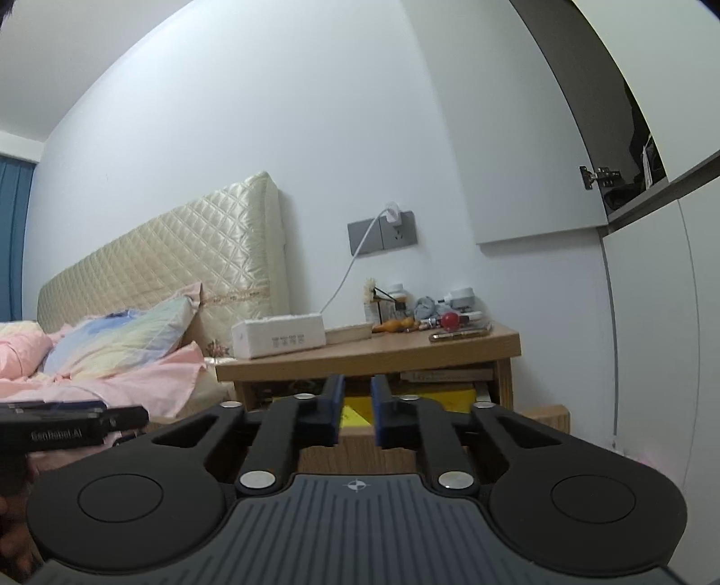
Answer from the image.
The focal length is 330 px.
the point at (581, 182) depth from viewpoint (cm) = 63.6
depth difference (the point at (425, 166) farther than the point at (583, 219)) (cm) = 14.8
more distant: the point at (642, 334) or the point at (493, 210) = point at (493, 210)
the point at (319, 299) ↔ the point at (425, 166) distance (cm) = 43.5
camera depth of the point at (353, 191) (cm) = 84.5
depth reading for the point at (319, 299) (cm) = 87.3
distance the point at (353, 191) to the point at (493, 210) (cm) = 35.8
